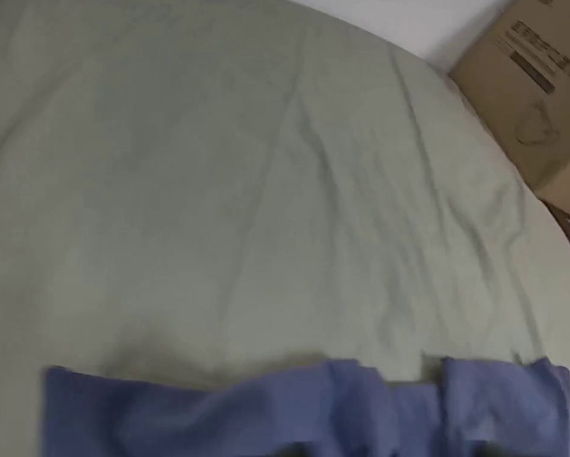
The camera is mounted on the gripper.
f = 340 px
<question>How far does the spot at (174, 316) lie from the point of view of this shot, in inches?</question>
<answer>Depth: 8.4 inches.</answer>
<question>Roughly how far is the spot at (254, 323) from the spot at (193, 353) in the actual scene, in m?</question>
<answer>Around 0.047 metres.</answer>
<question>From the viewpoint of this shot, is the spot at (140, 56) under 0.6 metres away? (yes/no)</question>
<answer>yes</answer>
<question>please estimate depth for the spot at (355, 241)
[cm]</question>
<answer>It's roughly 31.0 centimetres from the lens.</answer>
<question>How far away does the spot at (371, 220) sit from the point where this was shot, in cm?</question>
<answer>33.9 centimetres or so.</answer>
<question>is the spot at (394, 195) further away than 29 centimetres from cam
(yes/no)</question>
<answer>yes</answer>
